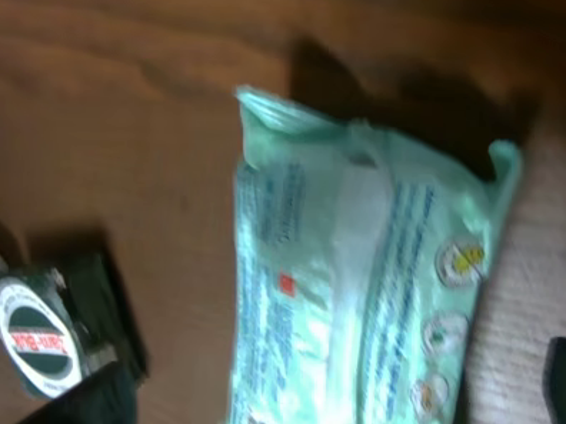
Prompt: the depth at pixel (345, 114)? Answer in millimetres. Tell me briefly.
Response: About 128 mm.

Prompt: Which sits further from the lens, pixel (330, 56) or pixel (423, 182)? Tell me briefly.
Response: Farther: pixel (330, 56)

Prompt: Can you tell me which is farther away, pixel (249, 69) or pixel (336, 369)? Tell me briefly.
Response: pixel (249, 69)

